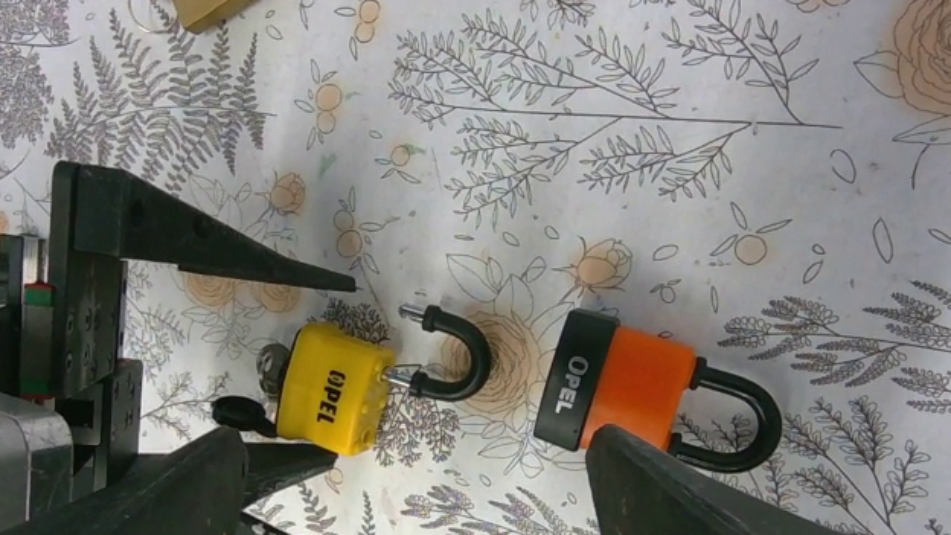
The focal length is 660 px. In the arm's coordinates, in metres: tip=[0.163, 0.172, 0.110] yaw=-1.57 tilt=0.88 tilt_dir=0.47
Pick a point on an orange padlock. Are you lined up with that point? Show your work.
Orange padlock: at (621, 383)
Where the gripper would land if lowered straight down: (536, 385)
Error right in the picture ≈ 0.027 m
Error up in the picture ≈ 0.002 m
Picture right, in the arm's axes = (cos(yaw), sin(yaw)) = (cos(-1.57), sin(-1.57)) = (0.001, -1.000)
Picture up, in the arm's axes = (-sin(yaw), cos(yaw)) = (1.000, 0.001)
Move = error right * picture right + error up * picture up = 0.027 * (0.001, -1.000) + 0.002 * (1.000, 0.001) = (0.002, -0.027) m
Goal = tip + move = (0.163, 0.172) + (0.002, -0.027) = (0.165, 0.145) m
Distance to move = sqrt(0.002^2 + (-0.027)^2) = 0.027 m
Lined up (within 0.02 m)? 0.027 >= 0.02, so no
